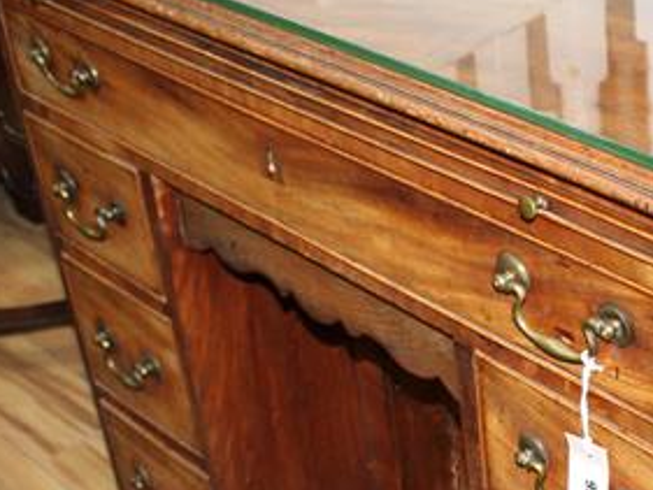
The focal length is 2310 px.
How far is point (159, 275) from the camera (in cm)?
171.4
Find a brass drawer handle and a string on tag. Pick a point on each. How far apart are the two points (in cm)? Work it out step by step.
Brass drawer handle: pixel (549, 344), depth ≈ 133.4 cm
String on tag: pixel (586, 388), depth ≈ 132.9 cm
Gap across the image ≈ 3.3 cm
Depth gap = 133.4 - 132.9 = 0.5 cm
Straight-line distance = sqrt(gap across the image^2 + depth gap^2) = sqrt(3.3^2 + 0.5^2) = 3.3 cm
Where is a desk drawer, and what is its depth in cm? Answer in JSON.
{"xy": [384, 224], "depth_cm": 142.2}
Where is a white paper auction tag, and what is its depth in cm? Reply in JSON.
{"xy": [589, 481], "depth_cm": 136.9}
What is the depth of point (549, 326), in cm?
134.1
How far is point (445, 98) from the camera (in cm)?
130.2
